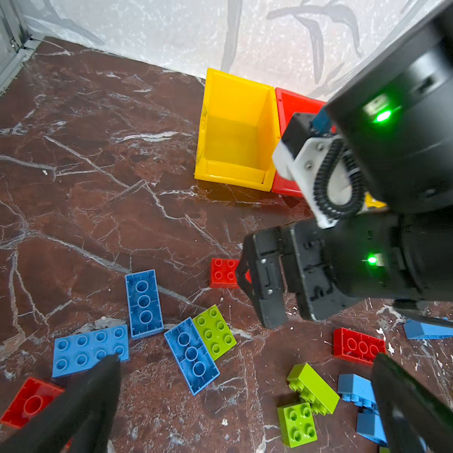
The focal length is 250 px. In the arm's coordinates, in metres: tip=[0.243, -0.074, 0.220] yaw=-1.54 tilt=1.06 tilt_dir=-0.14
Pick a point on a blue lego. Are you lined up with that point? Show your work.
Blue lego: pixel (197, 365)
Spot straight below the gripper: (185, 390)
Error right in the picture ≈ 0.009 m
Error up in the picture ≈ 0.021 m
Picture right, in the arm's axes = (cos(yaw), sin(yaw)) = (cos(-1.54), sin(-1.54)) = (0.031, -1.000)
Picture up, in the arm's axes = (-sin(yaw), cos(yaw)) = (1.000, 0.031)
Move = error right * picture right + error up * picture up = 0.009 * (0.031, -1.000) + 0.021 * (1.000, 0.031) = (0.021, -0.008) m
Goal = tip + move = (0.243, -0.074) + (0.021, -0.008) = (0.264, -0.082) m
Distance to move = sqrt(0.021^2 + (-0.008)^2) = 0.022 m
Lined up (within 0.02 m)? 0.022 >= 0.02, so no
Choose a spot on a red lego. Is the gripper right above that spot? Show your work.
Red lego: pixel (36, 393)
Spot straight below the gripper: (185, 390)
Error right in the picture ≈ -0.129 m
Error up in the picture ≈ -0.002 m
Picture right, in the arm's axes = (cos(yaw), sin(yaw)) = (cos(-1.54), sin(-1.54)) = (0.031, -1.000)
Picture up, in the arm's axes = (-sin(yaw), cos(yaw)) = (1.000, 0.031)
Move = error right * picture right + error up * picture up = -0.129 * (0.031, -1.000) + (-0.002) * (1.000, 0.031) = (-0.006, 0.129) m
Goal = tip + move = (0.243, -0.074) + (-0.006, 0.129) = (0.237, 0.055) m
Distance to move = sqrt((-0.006)^2 + 0.129^2) = 0.129 m
Lined up (within 0.02 m)? 0.129 >= 0.02, so no
